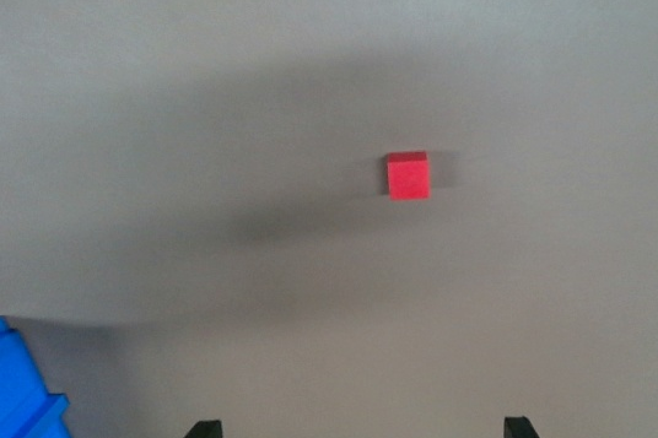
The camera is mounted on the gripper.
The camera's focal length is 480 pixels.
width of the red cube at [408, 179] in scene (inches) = 1.5
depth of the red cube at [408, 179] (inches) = 16.9
